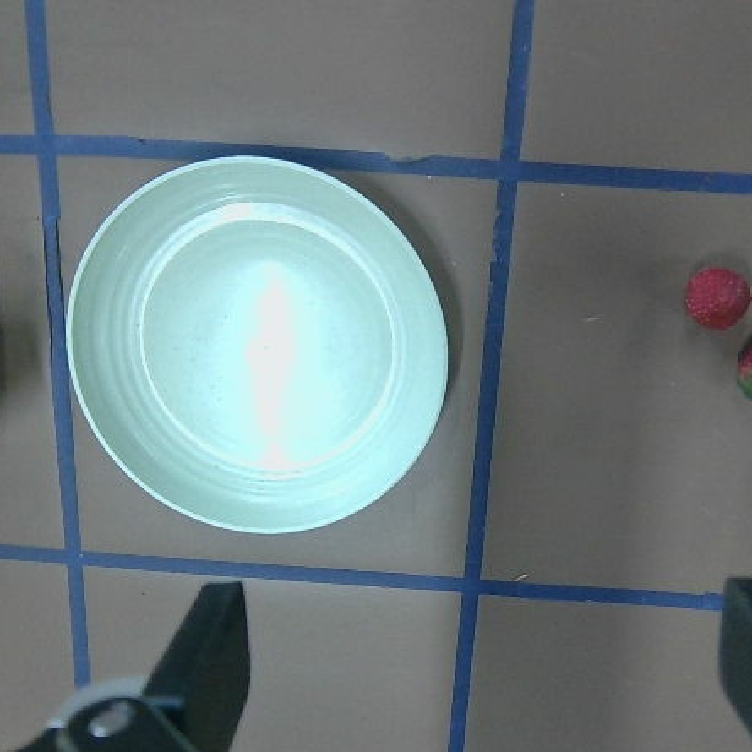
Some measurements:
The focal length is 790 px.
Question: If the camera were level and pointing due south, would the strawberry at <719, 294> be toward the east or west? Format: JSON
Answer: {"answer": "west"}

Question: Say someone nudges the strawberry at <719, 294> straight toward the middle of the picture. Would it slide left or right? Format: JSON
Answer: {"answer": "left"}

